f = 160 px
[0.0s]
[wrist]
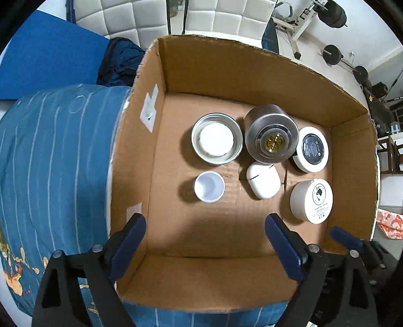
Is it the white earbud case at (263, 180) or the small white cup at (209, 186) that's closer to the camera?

small white cup

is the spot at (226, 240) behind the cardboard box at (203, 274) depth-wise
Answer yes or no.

yes

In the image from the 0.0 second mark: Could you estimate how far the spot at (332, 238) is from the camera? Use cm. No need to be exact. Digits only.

14

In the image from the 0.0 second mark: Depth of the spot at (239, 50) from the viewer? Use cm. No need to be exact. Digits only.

14

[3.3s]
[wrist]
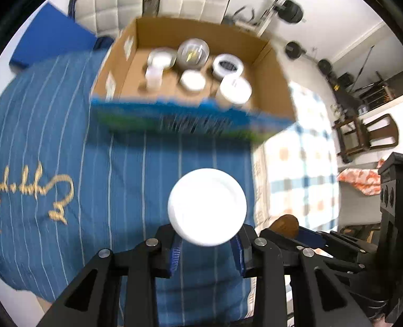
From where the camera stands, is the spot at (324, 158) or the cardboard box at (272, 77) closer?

cardboard box at (272, 77)

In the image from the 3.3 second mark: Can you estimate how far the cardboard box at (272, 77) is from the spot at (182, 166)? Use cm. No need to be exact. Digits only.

27

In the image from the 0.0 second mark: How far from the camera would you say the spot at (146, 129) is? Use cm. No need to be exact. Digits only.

17

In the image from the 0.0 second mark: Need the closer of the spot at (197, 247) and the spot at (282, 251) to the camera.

spot at (282, 251)

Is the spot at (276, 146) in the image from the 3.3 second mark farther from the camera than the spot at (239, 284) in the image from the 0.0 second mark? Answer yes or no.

yes

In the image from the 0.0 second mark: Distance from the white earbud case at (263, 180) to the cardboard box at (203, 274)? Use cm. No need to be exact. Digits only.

14

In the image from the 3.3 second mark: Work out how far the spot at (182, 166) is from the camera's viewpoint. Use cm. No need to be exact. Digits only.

30

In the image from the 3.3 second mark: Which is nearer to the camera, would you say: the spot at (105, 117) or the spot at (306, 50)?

spot at (105, 117)

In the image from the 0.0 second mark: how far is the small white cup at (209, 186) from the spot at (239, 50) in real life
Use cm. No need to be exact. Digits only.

15

